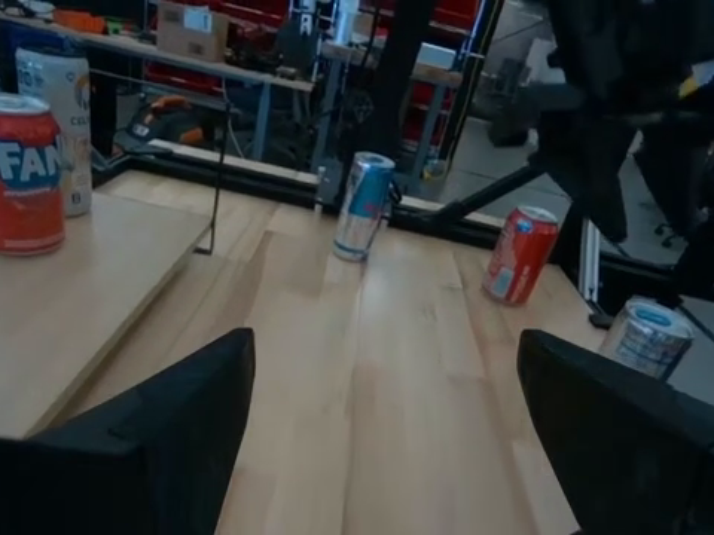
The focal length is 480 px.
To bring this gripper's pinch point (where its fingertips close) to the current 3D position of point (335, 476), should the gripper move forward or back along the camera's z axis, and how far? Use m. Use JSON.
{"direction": "forward", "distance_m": 0.228}

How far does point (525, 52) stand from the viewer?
4.39 metres

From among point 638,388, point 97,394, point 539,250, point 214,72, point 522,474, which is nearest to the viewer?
point 638,388

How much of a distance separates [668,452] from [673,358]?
35.4 centimetres

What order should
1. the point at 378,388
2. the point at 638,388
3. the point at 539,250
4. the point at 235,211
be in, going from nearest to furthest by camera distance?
the point at 638,388, the point at 378,388, the point at 539,250, the point at 235,211

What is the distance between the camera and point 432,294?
0.61 m

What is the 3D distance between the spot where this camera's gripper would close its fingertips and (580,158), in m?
0.25

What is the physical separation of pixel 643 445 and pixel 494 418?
15.20 inches

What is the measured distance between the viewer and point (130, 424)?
6.1 cm

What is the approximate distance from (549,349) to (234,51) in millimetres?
3485

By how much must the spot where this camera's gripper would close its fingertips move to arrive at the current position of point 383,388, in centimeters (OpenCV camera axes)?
(1.4, 8.9, 32.3)

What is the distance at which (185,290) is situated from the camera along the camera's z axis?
0.50 m

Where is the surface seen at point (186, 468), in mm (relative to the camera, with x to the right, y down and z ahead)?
(-25, 29, 69)

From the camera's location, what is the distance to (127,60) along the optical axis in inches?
128.76

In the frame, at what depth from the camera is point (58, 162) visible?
0.40 m

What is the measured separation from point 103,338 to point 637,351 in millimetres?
395

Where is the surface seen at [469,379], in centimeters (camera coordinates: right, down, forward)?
(11.0, 11.1, 47.3)

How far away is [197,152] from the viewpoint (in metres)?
0.89

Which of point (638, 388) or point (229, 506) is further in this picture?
point (229, 506)

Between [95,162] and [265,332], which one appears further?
[95,162]

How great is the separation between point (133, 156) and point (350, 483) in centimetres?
66.4

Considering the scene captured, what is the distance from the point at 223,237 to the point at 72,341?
31.0 cm

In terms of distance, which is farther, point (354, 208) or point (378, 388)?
point (354, 208)

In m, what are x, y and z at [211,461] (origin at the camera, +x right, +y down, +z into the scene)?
(-0.024, 0.032, 0.079)

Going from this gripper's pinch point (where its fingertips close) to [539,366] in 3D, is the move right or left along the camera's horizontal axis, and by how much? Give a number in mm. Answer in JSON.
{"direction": "right", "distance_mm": 28}

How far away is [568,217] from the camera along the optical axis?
0.80 m

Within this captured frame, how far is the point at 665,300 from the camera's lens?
82.7cm
